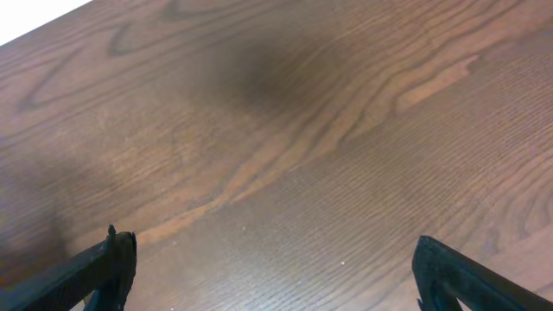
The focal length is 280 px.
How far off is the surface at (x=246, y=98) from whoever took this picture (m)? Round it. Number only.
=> 0.35
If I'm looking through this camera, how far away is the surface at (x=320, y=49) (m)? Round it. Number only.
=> 0.35
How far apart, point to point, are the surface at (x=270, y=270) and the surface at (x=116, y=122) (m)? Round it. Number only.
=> 0.26
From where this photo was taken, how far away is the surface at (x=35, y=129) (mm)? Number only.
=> 358
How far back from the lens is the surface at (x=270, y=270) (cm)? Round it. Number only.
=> 30
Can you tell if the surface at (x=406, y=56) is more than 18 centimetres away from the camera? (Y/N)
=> Y.
